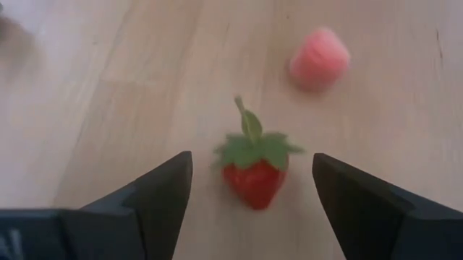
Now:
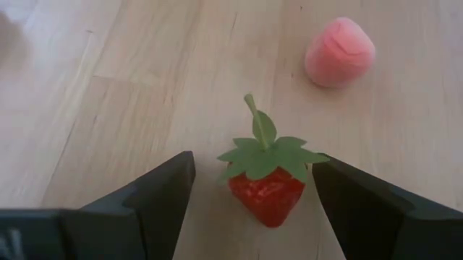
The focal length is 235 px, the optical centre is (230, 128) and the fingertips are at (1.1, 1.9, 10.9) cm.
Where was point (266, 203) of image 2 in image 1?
[253, 188]
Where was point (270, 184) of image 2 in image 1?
[255, 173]
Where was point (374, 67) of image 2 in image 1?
[349, 72]
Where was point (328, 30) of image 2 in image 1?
[309, 40]
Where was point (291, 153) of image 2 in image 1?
[274, 146]
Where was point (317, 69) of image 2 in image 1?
[300, 74]
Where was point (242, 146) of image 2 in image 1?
[233, 141]
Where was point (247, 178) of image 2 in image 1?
[236, 167]
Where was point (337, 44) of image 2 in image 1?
[316, 52]
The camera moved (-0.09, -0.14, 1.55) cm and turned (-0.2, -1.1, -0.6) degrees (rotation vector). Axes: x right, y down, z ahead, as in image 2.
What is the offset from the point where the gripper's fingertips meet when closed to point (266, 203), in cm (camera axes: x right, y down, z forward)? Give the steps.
Same point in image 1: (253, 188)
Lens distortion: small
With the camera's turn undone = (253, 188) rotated by (0.2, 1.1, 0.6) degrees = (257, 188)
Parallax in y = 188 - 203 = -15 px
Pixels from centre = 188 - 128 = 60 px
Depth = (focal length * move down - pixels from centre * move ahead) / parallax = (235 * (-0.14) - 60 * 1.55) / (-15) = (-32.9 - 93) / (-15) = -125.9 / (-15) = 8.4 cm
Right of the camera = (x - centre x) * depth / focal length = (266 - 230) * 8.4 / 235 = 1.3 cm
Down from the camera = (y - centre y) * depth / focal length = (203 - 128) * 8.4 / 235 = 2.7 cm
Offset = (right, down, depth) - fingertips = (1.3, 2.7, 8.4) - (1.1, 1.9, 10.9) = (0.2, 0.8, -2.5) cm
Between the fingers? maybe
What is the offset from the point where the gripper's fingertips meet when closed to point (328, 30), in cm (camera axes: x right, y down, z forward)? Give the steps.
Same point in image 1: (309, 40)
Lens distortion: small
With the camera's turn undone = (309, 40) rotated by (0.2, 1.1, 0.6) degrees = (315, 39)
Parallax in x = 315 - 328 = -13 px
Pixels from centre = 315 - 230 = 85 px
Depth = (focal length * move right - pixels from centre * move ahead) / parallax = (235 * (-0.09) - 85 * 1.55) / (-13) = (-21.15 - 131.75) / (-13) = -152.9 / (-13) = 11.8 cm
Right of the camera = (x - centre x) * depth / focal length = (328 - 230) * 11.8 / 235 = 4.9 cm
Down from the camera = (y - centre y) * depth / focal length = (30 - 128) * 11.8 / 235 = -4.9 cm
Offset = (right, down, depth) - fingertips = (4.9, -4.9, 11.8) - (1.1, 1.9, 10.9) = (3.8, -6.8, 0.9) cm
Between the fingers? no
